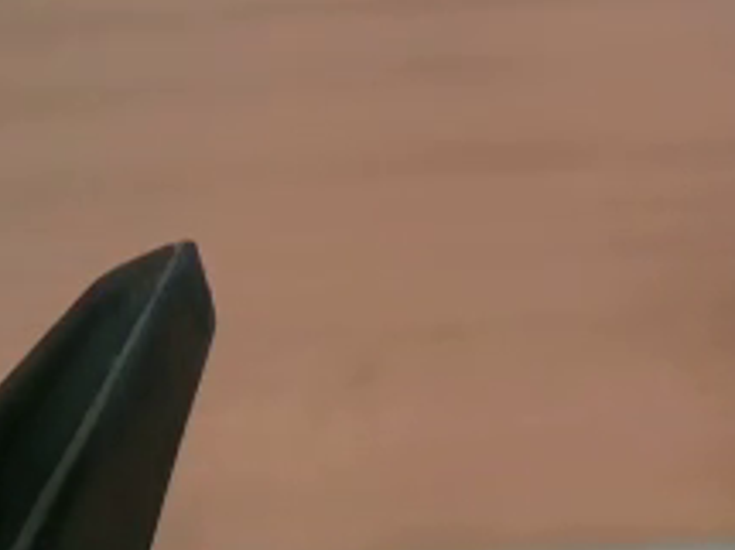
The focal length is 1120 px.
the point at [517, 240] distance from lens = 547 mm.
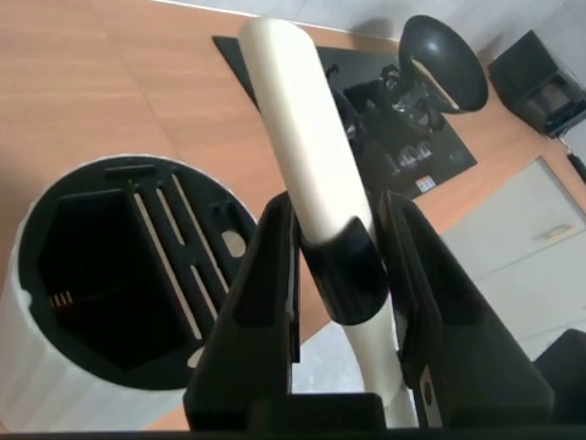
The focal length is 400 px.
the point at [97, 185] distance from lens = 222 mm.
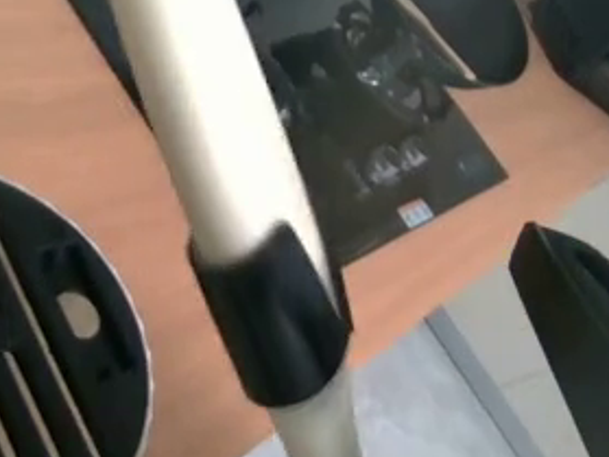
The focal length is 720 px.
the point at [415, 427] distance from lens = 2044 mm.
